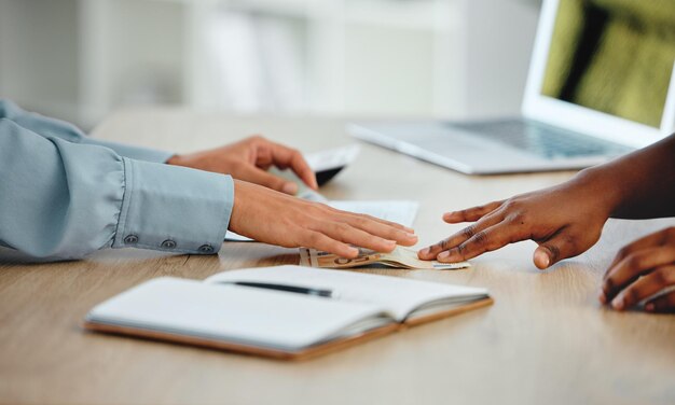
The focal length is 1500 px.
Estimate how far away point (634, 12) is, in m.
1.97
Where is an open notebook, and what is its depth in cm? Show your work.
Pixel: (278, 308)
Edge pixels: (87, 315), (488, 302)
Size in pixels = √((488 - 87)² + (315 - 302)²) = 401 px
True size ≈ 32.1 cm
Depth = focal length · true size / size in pixels = 1500 · 32.1 / 401 = 120.1 cm
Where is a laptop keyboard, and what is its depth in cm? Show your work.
Pixel: (541, 139)
Edge pixels: (453, 124), (628, 150)
Size in pixels = √((628 - 453)² + (150 - 124)²) = 177 px
True size ≈ 24.5 cm
Depth = focal length · true size / size in pixels = 1500 · 24.5 / 177 = 207.6 cm
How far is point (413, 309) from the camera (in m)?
1.23
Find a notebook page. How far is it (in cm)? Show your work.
Pixel: (232, 313)
Edge pixels: (92, 309), (381, 313)
Size in pixels = √((381 - 92)² + (313 - 309)²) = 289 px
True size ≈ 22.9 cm
Depth = focal length · true size / size in pixels = 1500 · 22.9 / 289 = 118.9 cm
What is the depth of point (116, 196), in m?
1.40
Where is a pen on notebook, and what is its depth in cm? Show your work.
Pixel: (283, 288)
Edge pixels: (219, 282), (332, 293)
Size in pixels = √((332 - 219)² + (293 - 282)²) = 114 px
True size ≈ 9.6 cm
Depth = focal length · true size / size in pixels = 1500 · 9.6 / 114 = 126.3 cm
